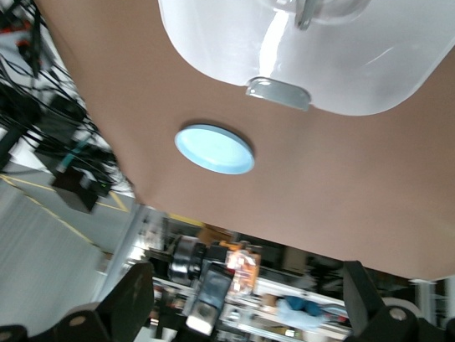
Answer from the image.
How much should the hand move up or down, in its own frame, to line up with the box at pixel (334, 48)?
up by 130mm

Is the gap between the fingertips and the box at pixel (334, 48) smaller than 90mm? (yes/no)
no

